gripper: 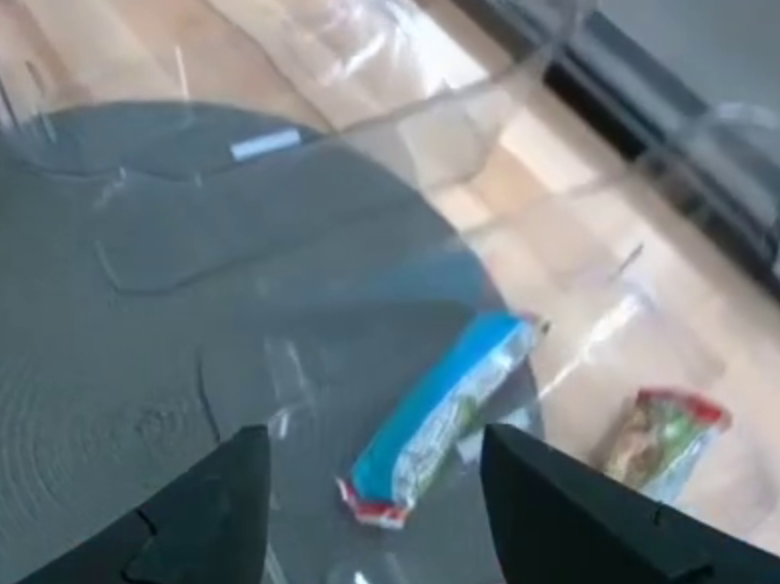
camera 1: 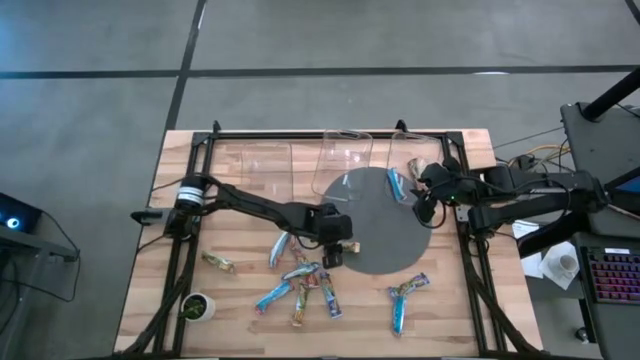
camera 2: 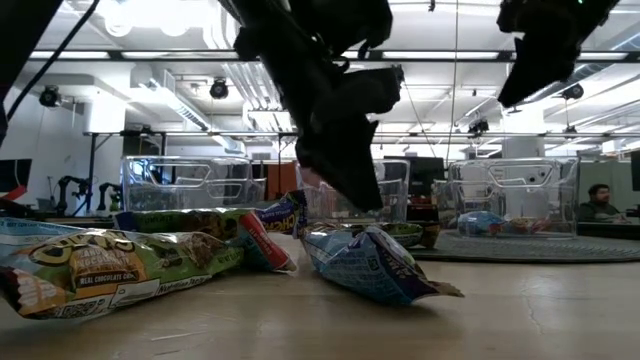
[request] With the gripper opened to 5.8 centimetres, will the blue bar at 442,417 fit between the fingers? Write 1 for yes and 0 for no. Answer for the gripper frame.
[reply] 1
